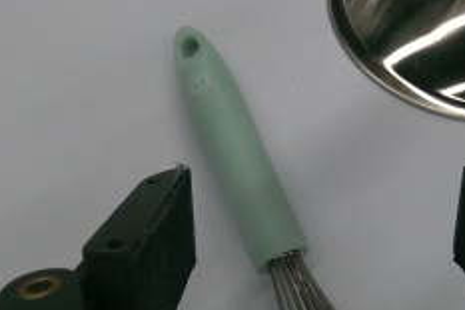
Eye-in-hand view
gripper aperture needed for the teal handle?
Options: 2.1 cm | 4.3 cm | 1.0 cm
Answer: 2.1 cm
